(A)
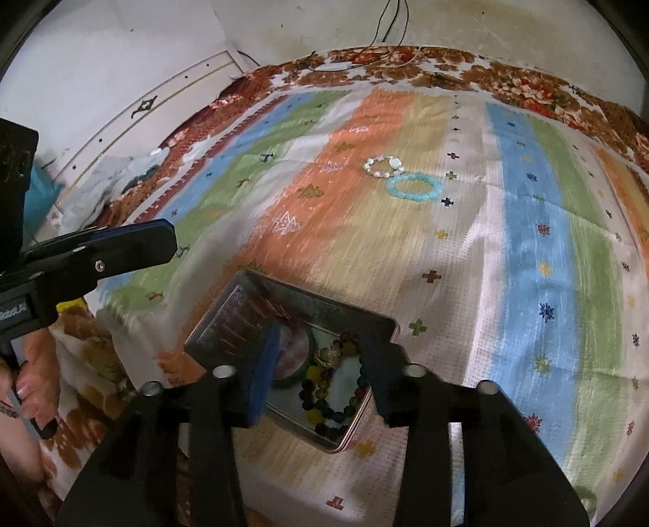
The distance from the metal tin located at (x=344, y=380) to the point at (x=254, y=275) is 117 mm.
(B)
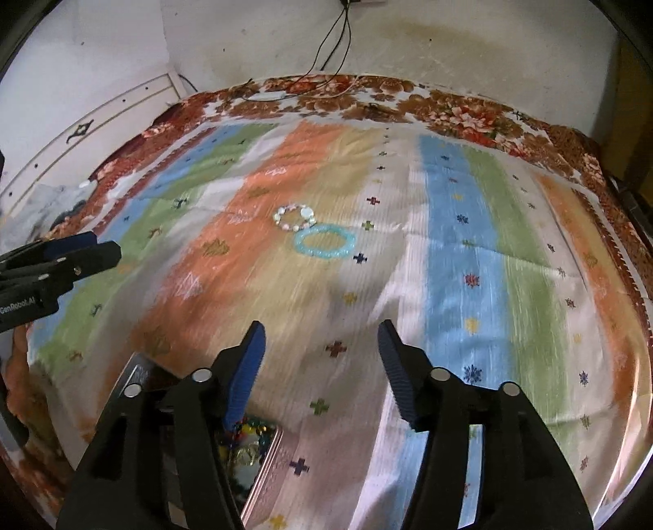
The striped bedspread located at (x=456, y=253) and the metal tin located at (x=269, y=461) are 312 mm apart.
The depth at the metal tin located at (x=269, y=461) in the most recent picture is 156 mm.
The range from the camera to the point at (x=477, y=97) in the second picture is 663 mm.
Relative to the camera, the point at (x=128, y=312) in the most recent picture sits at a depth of 245 mm.
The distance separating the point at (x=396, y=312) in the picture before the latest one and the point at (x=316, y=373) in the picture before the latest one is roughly 91 mm.
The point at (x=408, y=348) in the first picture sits 199 mm from the camera.
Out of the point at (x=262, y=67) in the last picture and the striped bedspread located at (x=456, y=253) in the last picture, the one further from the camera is the point at (x=262, y=67) in the last picture.
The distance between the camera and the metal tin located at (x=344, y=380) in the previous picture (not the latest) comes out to 194 mm.
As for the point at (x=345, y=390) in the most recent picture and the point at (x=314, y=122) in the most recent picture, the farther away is the point at (x=314, y=122) in the most recent picture.
